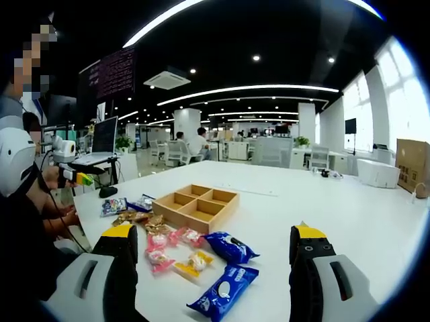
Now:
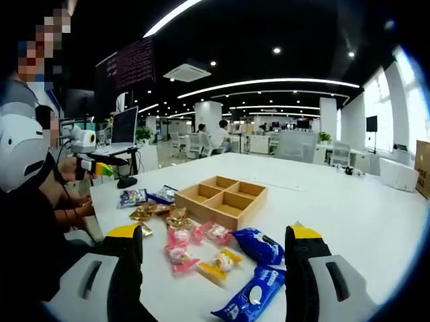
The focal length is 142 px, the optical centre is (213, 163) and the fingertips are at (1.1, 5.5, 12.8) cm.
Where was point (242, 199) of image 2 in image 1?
[214, 205]
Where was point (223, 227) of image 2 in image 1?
[196, 232]
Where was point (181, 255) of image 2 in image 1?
[158, 257]
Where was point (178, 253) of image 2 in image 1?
[156, 255]
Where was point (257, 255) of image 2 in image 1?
[227, 255]
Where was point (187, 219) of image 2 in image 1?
[164, 225]
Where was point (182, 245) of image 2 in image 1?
[160, 248]
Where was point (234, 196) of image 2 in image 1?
[207, 203]
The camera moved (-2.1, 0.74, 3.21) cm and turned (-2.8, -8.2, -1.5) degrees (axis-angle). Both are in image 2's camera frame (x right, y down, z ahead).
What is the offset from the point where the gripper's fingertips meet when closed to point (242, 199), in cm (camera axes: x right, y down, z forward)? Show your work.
Same point in image 1: (214, 205)
Lens distortion: small
Without the rotation = (214, 205) rotated by (2.8, 8.2, 1.5) degrees = (233, 198)
Parallax in x = 233 - 242 = -9 px, too small to triangulate
Depth ≈ 37.2 cm
Right of the camera ≈ 7.9 cm
Down from the camera ≈ 9.8 cm
Offset = (right, down, depth) - fingertips = (7.9, 9.8, 37.2) - (1.1, 5.5, 12.8) = (6.8, 4.3, 24.4) cm
Would the fingertips close on that exact spot? no
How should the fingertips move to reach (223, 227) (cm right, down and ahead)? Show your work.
Same point in image 1: (196, 232)
Lens distortion: small
Without the rotation = (196, 232) rotated by (2.8, 8.2, 1.5) degrees = (215, 223)
Parallax in x = 215 - 223 = -8 px, too small to triangulate
Depth ≈ 27.8 cm
Right of the camera ≈ 2.0 cm
Down from the camera ≈ 13.6 cm
Offset = (right, down, depth) - fingertips = (2.0, 13.6, 27.8) - (1.1, 5.5, 12.8) = (0.9, 8.1, 15.0) cm
Would the fingertips close on that exact spot? no
